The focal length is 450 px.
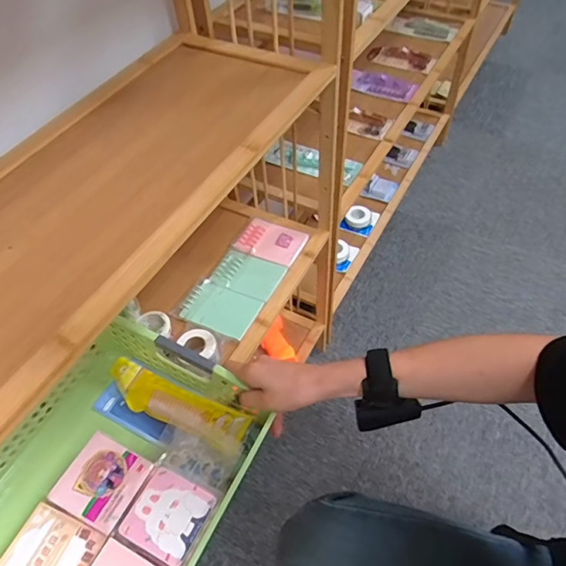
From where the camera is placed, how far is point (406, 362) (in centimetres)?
44.3

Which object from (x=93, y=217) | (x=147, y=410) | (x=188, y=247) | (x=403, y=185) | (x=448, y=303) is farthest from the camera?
(x=403, y=185)

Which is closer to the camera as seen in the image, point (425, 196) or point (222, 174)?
point (222, 174)

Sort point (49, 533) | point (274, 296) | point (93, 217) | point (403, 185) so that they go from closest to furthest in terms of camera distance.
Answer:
point (93, 217) → point (49, 533) → point (274, 296) → point (403, 185)

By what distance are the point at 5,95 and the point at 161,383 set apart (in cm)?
39.4

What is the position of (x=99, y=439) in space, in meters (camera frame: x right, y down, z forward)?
(-0.200, 0.171, 0.487)

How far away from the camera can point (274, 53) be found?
0.567 meters

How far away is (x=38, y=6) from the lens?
524mm

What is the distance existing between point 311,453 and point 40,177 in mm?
732

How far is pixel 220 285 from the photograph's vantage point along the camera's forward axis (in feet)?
2.298

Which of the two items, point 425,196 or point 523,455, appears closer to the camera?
point 523,455

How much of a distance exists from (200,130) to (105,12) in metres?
0.228

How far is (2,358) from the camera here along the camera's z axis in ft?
1.022

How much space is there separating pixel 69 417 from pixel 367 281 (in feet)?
2.795

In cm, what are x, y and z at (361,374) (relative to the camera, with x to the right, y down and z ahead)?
(8.0, 9.3, 45.5)

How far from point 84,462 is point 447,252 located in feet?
3.581

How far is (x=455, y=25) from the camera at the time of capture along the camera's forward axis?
1.332m

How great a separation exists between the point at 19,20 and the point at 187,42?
19.0 centimetres

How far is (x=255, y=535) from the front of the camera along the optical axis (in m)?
0.831

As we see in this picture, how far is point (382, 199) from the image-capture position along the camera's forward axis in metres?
1.260

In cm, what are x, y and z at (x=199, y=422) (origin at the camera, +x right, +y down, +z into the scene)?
(-9.3, 15.6, 49.7)

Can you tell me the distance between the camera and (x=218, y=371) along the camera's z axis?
1.673 ft

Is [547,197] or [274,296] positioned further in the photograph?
[547,197]
